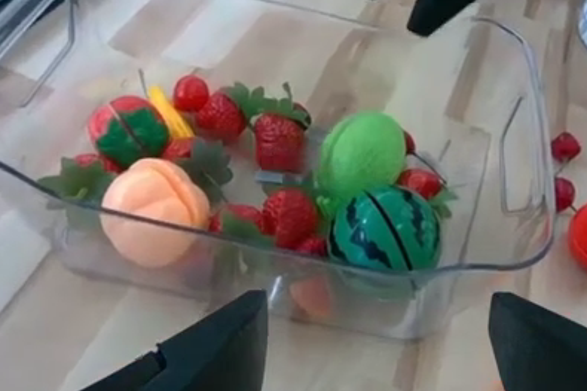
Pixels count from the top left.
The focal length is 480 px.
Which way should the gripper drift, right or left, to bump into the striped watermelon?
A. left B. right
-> B
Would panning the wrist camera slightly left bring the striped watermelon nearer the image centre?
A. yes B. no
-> B
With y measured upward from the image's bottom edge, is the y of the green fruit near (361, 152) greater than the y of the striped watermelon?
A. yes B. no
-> A
